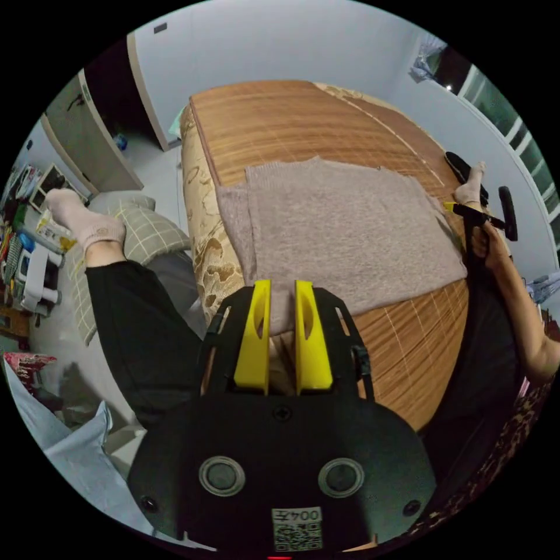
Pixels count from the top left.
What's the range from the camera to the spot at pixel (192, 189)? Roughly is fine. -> about 31 cm
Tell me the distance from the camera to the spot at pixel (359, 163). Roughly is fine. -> about 35 cm
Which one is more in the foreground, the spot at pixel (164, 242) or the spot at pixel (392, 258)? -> the spot at pixel (392, 258)
